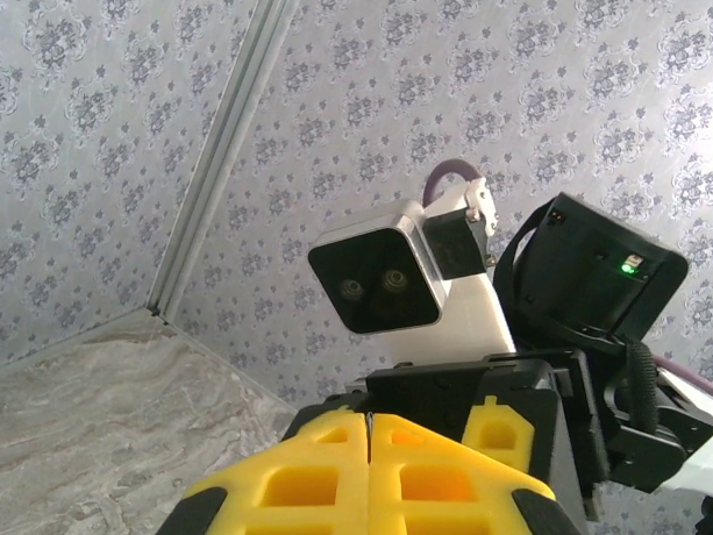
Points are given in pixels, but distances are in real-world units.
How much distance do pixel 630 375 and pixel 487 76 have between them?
534mm

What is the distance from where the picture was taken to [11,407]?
0.56m

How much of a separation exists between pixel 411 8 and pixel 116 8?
0.39 metres

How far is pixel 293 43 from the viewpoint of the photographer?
718mm

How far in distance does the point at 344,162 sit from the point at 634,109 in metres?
0.42

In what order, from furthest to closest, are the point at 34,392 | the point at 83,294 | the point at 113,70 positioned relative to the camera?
the point at 83,294 → the point at 34,392 → the point at 113,70

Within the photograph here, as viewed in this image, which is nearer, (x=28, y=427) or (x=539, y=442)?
(x=539, y=442)

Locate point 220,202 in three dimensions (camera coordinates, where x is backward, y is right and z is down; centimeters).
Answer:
(-82.3, -24.4, -11.6)

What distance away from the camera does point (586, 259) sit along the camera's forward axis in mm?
206

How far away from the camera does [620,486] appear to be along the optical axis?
72.3 cm

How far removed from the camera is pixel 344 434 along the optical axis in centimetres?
8.1

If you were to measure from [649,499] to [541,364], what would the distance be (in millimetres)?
768

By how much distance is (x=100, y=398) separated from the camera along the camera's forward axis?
0.64 m

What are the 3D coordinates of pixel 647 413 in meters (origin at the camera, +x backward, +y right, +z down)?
(-0.223, 0.145, 0.073)

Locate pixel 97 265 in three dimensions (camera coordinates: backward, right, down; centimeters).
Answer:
(-69.2, -39.4, -0.3)

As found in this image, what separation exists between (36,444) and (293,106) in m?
0.58

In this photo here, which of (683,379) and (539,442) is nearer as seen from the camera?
(539,442)

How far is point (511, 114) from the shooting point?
648 millimetres

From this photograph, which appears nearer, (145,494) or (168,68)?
(145,494)

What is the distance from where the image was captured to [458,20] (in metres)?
0.64

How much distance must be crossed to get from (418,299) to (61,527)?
529 millimetres

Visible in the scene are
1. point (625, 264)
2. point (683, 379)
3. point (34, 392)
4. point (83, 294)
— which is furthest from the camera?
point (83, 294)

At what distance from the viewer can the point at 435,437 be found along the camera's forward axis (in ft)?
0.26
